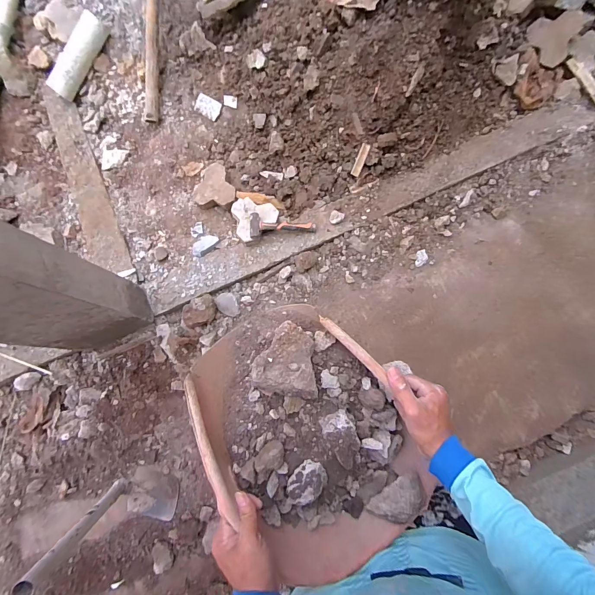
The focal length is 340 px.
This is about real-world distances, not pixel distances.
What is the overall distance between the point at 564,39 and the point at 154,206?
1.94 meters

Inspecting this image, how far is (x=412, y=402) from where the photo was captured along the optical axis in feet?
1.50

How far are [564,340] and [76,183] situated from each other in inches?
91.52

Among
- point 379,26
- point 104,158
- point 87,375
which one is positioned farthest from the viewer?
point 104,158

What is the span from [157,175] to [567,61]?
1895mm

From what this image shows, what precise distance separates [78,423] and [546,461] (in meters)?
1.83

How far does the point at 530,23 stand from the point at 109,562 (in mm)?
2864

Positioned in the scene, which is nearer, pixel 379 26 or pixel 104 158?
pixel 379 26

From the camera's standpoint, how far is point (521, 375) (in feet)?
4.44

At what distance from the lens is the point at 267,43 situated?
136.8 centimetres

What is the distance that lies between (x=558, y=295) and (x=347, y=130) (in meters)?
1.12

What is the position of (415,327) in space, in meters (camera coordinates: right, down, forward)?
(0.492, 0.125, 1.408)

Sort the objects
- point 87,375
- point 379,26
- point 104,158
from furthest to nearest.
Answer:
1. point 104,158
2. point 87,375
3. point 379,26

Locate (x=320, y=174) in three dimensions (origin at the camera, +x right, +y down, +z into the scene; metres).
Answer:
(0.103, -0.546, 1.503)

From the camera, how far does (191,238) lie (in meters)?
1.56

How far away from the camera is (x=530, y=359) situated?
136.4 centimetres

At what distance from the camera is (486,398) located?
52.06 inches

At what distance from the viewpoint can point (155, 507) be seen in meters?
1.37

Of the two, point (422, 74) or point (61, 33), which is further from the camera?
point (61, 33)

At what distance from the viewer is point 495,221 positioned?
57.69 inches

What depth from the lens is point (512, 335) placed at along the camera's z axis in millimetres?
1386

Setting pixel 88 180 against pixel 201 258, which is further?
pixel 88 180

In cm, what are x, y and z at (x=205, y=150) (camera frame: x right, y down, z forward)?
(-42.7, -67.8, 156.3)
